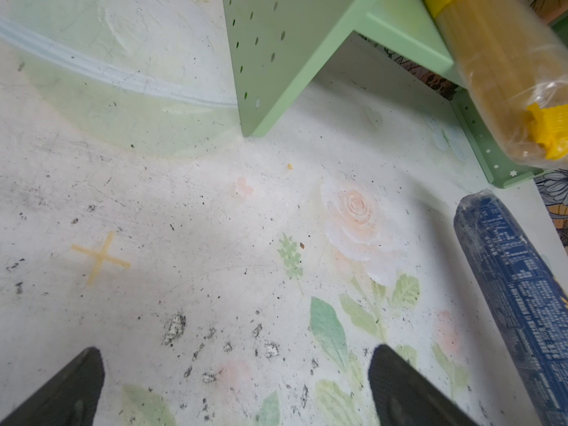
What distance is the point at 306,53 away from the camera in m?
0.180

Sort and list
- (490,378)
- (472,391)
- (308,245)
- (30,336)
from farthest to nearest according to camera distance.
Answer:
(490,378)
(472,391)
(308,245)
(30,336)

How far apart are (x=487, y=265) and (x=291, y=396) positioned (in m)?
0.231

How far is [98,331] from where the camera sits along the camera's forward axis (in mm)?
135

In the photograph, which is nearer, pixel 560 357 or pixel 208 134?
pixel 208 134

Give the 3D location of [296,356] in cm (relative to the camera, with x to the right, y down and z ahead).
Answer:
(0.7, 9.6, 20.2)

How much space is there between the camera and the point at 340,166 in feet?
1.037

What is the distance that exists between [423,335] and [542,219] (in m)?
0.508

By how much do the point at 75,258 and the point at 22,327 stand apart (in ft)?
0.125

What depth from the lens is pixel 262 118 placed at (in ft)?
0.735

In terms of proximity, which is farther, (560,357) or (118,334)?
(560,357)

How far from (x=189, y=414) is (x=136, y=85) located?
0.712ft

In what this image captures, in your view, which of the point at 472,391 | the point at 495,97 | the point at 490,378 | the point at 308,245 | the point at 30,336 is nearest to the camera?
the point at 30,336

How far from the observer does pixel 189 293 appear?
0.563 ft

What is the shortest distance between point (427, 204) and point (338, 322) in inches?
9.09

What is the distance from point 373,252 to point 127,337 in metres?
0.233

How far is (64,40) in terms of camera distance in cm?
17.7

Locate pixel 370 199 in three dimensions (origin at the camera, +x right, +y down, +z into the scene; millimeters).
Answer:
(92, -15, 325)

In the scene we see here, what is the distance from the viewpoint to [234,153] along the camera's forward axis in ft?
0.771

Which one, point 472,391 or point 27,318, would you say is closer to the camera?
point 27,318

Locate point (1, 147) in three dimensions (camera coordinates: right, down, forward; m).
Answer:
(-0.164, -0.035, 0.134)

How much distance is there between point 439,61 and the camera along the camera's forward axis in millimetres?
210

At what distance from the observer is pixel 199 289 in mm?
177
